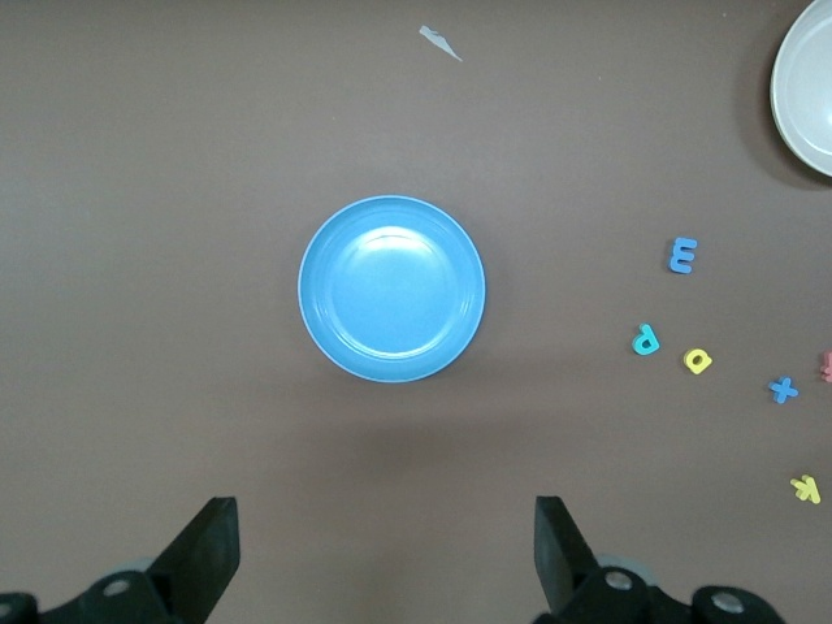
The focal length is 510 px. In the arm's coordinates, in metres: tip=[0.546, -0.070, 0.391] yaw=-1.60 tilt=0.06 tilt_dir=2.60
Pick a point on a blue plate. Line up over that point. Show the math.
Blue plate: at (391, 280)
Going straight down, the gripper lands at: (421, 323)
Gap right in the picture ≈ -0.031 m
Gap up in the picture ≈ 0.047 m
Picture right, in the arm's axes = (cos(yaw), sin(yaw)) = (cos(-1.60), sin(-1.60)) = (-0.029, -1.000)
Picture up, in the arm's axes = (-sin(yaw), cos(yaw)) = (1.000, -0.029)
Move = gap right × picture right + gap up × picture up = -0.031 × (-0.029, -1.000) + 0.047 × (1.000, -0.029) = (0.048, 0.030) m
New position = tip + move = (0.546, -0.070) + (0.048, 0.030) = (0.594, -0.040) m
Length of the move = √(0.048² + 0.030²) = 0.057 m
Already lined up (within 0.02 m)? 0.057 ≥ 0.02, so no
